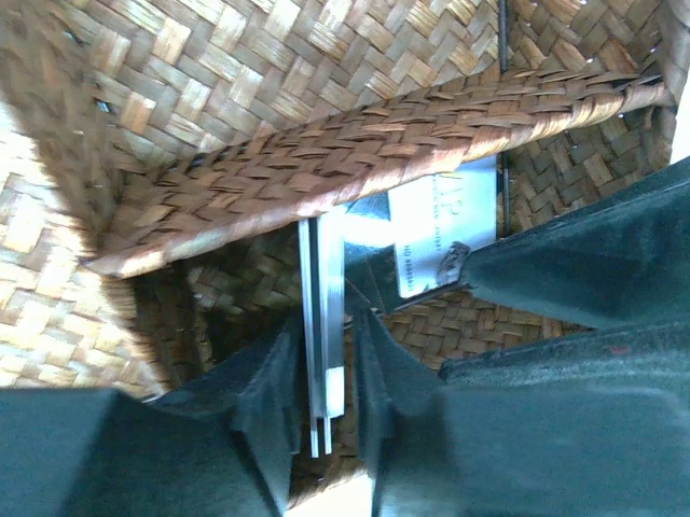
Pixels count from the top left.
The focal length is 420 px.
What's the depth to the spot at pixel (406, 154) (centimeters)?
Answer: Around 10.1 cm.
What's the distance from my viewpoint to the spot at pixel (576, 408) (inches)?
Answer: That's 1.3 in.
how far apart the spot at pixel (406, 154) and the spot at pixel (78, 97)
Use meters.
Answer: About 0.088 m apart.
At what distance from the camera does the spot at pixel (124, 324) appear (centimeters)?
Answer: About 9.0 cm.
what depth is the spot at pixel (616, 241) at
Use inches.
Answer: Somewhere near 4.4 in.
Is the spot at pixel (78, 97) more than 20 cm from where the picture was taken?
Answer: no
